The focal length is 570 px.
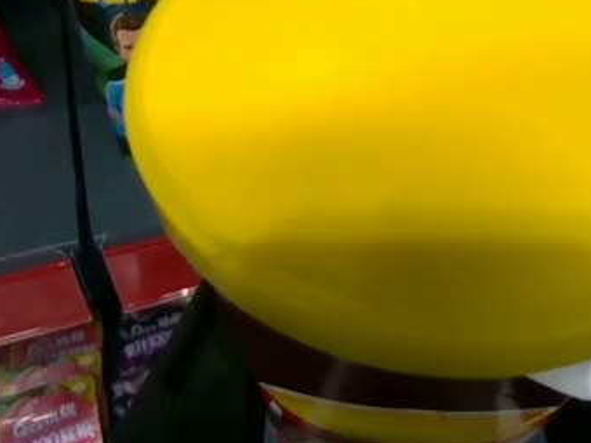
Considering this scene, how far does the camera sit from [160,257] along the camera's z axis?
13.28 inches

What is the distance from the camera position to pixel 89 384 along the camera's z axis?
687mm

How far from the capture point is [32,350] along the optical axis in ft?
2.417

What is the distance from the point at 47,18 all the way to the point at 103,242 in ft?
0.898

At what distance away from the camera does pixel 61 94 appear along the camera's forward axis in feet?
1.454

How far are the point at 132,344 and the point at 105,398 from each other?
0.243 feet

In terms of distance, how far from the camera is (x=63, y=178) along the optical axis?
1.247 ft

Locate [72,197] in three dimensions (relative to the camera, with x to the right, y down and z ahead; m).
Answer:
(-0.136, -0.014, 0.366)

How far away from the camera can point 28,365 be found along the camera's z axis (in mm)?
720

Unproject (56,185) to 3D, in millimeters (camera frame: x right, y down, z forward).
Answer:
(-149, -22, 376)

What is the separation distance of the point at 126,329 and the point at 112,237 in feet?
1.467

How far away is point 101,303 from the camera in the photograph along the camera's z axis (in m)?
0.351

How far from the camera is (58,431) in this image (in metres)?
0.651

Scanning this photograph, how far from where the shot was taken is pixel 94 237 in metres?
0.341

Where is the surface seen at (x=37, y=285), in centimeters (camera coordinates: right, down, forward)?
(-14.3, 3.7, 33.3)
